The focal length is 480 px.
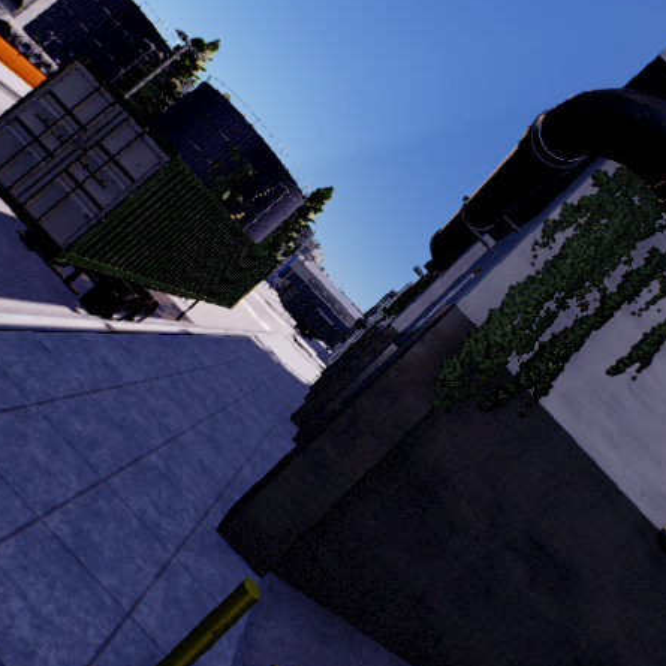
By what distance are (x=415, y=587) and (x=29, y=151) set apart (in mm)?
9086

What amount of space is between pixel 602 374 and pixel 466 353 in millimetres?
2638

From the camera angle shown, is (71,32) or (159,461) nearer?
(159,461)

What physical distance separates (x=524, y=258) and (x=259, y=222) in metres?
54.6

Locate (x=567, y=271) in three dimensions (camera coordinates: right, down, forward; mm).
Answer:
(3725, -977, 7207)

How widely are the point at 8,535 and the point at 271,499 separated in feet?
11.5

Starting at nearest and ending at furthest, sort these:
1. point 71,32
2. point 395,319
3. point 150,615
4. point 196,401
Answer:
point 150,615 → point 196,401 → point 395,319 → point 71,32

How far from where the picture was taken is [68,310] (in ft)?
32.4

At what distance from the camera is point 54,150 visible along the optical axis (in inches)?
297

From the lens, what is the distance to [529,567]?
7.80m

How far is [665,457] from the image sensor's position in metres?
7.76

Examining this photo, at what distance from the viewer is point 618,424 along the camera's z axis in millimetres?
7780

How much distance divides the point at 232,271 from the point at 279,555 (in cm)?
932

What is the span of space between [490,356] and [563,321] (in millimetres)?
1770

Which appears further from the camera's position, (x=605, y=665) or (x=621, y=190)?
(x=605, y=665)

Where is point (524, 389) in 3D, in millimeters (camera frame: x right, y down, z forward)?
(3190, 924, 7724)

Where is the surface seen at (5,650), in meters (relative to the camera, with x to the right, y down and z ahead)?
(-2.32, 2.25, 3.80)

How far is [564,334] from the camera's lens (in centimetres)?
775

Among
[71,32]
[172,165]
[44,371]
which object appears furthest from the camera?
[71,32]

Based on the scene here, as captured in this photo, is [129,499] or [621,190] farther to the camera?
[621,190]

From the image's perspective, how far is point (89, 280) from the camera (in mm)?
12233

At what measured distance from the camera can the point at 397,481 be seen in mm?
7866

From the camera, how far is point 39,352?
7262 millimetres
